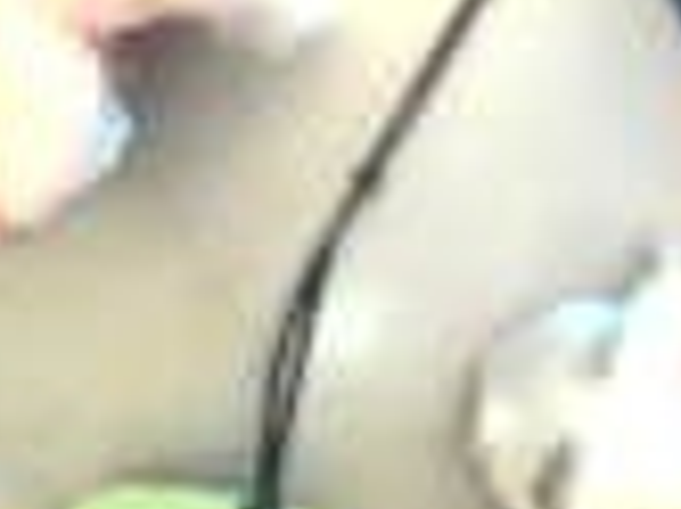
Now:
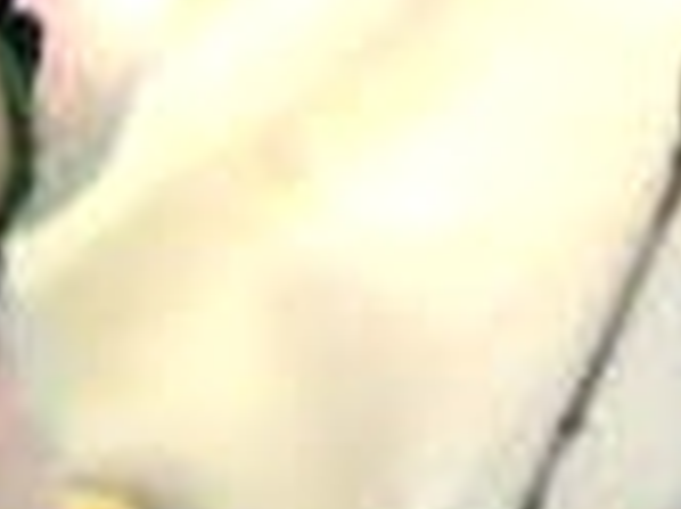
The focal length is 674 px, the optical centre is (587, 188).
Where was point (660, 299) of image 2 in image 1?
[520, 18]
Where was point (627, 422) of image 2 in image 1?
[453, 186]
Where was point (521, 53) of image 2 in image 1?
out of view
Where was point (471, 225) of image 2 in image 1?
out of view
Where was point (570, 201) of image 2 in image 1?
out of view
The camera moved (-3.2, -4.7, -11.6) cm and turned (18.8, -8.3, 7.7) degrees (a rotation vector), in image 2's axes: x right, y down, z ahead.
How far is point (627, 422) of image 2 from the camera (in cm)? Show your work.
Same point in image 1: (453, 186)
Lens distortion: too large to triangulate
Estimated depth ≈ 36.8 cm
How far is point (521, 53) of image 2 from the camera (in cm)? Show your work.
Same point in image 1: out of view, so can't triangulate
Estimated depth ≈ 40.1 cm
